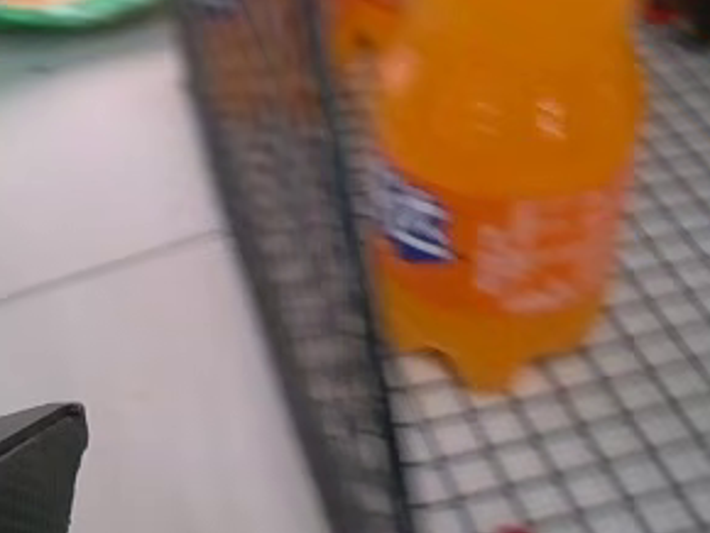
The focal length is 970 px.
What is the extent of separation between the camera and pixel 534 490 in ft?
0.78

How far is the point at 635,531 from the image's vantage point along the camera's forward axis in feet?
0.74

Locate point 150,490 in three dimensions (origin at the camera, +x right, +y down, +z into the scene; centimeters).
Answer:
(-5.1, 5.6, 23.6)

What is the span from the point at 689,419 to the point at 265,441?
0.11 metres

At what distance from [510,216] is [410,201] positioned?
0.075ft

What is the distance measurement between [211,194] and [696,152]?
167 millimetres

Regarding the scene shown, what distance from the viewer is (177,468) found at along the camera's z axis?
0.24 meters

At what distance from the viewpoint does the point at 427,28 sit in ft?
0.66

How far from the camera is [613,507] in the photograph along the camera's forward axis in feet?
0.76

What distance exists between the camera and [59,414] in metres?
0.10

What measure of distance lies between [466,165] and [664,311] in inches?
4.06

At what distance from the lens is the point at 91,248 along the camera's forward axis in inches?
11.97

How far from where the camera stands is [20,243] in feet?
1.01

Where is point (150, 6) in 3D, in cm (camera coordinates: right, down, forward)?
(-8.7, -11.0, 41.8)

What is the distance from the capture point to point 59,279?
0.29 metres

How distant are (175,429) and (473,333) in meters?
0.08

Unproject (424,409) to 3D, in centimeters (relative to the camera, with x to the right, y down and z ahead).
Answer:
(1.8, 3.8, 25.6)

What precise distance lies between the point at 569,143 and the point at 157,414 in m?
0.13
